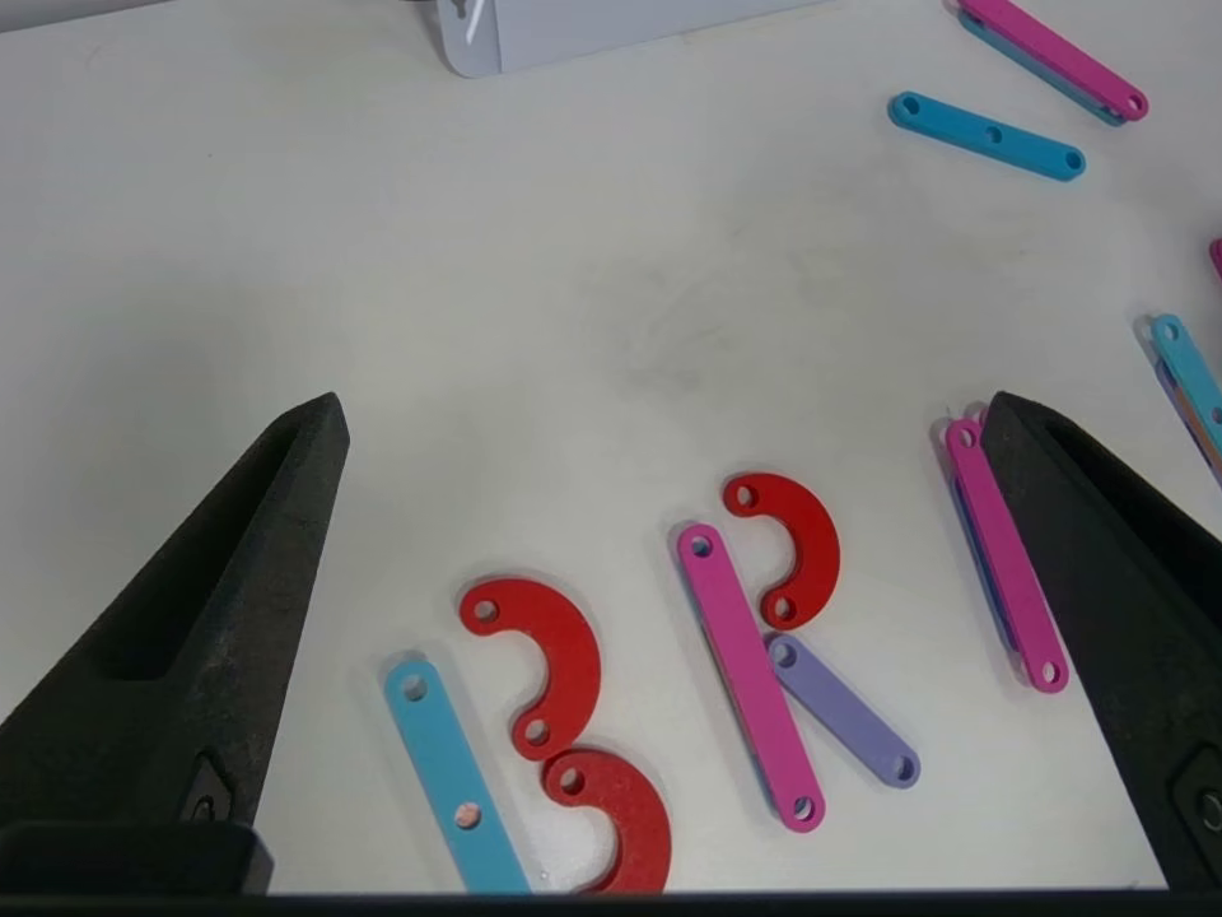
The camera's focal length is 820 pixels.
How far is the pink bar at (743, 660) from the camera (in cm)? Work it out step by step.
True size ≈ 13.1 cm
Edge pixels: (692, 525), (808, 831)
Size in the image = √((808 - 692)² + (831 - 525)²) = 327 px
Distance = focal length × true size / size in the image = 820 × 13.1 / 327 = 32.9 cm
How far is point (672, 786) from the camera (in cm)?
32.8
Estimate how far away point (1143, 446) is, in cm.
42.2
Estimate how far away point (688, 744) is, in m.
0.334
